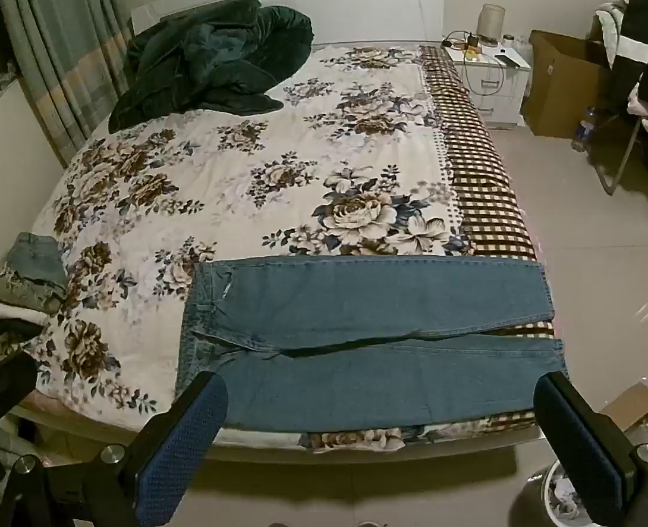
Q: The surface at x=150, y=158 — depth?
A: 135.5cm.
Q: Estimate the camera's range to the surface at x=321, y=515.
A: 101.1cm.
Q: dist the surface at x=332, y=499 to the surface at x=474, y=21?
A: 255.3cm.
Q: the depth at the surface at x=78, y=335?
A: 92.7cm.
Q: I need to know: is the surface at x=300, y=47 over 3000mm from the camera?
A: No.
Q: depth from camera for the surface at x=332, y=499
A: 104.2cm.
